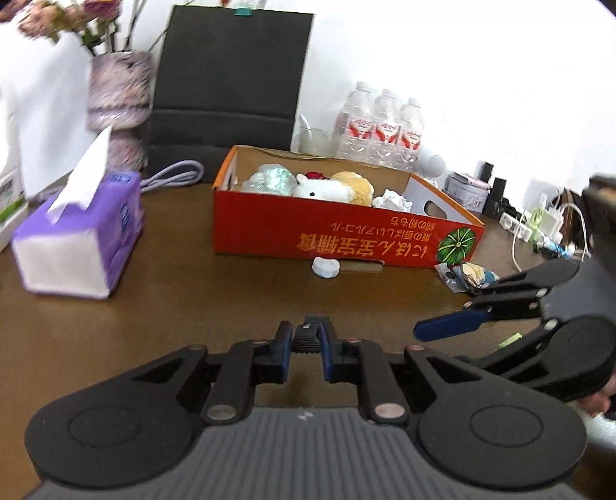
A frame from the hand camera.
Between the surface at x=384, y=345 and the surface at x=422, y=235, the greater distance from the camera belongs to the surface at x=422, y=235.
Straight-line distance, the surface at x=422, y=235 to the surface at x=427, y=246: 1.8 cm.
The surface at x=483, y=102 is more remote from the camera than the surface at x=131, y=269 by 33.6 cm.
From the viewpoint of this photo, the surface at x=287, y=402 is 16.2 cm away.
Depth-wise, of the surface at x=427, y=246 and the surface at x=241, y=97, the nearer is the surface at x=427, y=246.
